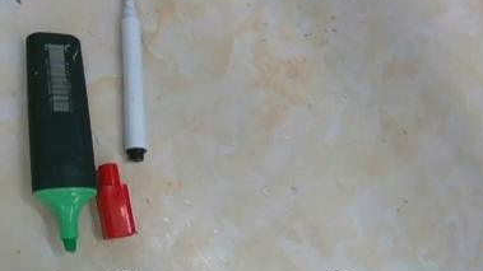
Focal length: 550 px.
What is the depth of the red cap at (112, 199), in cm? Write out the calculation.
True size: about 3.4 cm
Edge pixels: (106, 163), (120, 237)
Size in pixels = sqrt((120 - 106)^2 + (237 - 163)^2) = 75 px
Distance = focal length * true size / size in pixels = 550 * 3.4 / 75 = 24.9 cm
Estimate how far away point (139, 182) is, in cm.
26.3
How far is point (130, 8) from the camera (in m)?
0.269
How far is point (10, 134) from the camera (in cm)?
24.3
